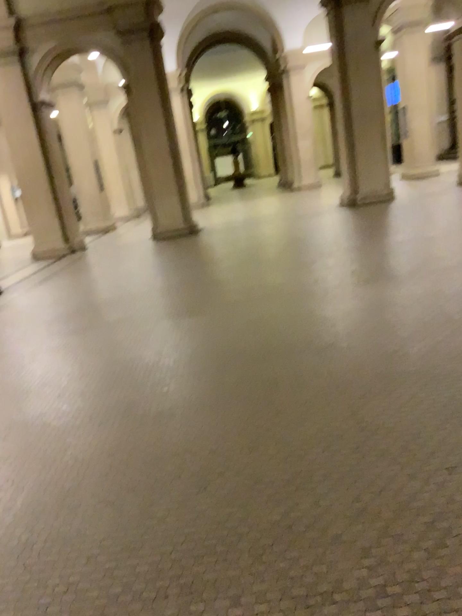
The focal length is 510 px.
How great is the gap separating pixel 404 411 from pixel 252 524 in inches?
40.5

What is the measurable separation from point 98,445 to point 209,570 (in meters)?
1.19

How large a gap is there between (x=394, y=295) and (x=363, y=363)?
1.46m

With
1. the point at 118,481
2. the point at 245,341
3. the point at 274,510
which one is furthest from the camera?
the point at 245,341

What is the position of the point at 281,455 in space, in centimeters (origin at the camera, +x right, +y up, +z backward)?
(23, -70, -233)

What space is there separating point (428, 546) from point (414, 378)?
1308mm

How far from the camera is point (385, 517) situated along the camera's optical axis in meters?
1.83

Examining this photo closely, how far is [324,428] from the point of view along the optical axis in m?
2.49

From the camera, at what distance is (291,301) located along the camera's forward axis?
481 centimetres

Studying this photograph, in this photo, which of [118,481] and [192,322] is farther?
[192,322]

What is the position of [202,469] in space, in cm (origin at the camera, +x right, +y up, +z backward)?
(-13, -76, -232)

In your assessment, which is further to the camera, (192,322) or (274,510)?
(192,322)

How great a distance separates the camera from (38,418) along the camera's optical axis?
126 inches

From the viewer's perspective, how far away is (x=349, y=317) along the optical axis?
409 centimetres

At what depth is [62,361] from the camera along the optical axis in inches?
167

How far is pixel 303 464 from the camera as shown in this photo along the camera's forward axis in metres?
2.23

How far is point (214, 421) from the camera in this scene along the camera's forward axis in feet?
9.04

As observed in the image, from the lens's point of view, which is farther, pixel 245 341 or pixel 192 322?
pixel 192 322

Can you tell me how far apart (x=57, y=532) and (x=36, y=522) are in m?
0.15

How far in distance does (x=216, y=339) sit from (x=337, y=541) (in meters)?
2.46

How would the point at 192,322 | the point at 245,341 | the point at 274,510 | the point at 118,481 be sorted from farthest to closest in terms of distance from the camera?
1. the point at 192,322
2. the point at 245,341
3. the point at 118,481
4. the point at 274,510

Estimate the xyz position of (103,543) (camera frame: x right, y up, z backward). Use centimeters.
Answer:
(-48, -92, -194)

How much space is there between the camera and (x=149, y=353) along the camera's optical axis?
4.05 metres
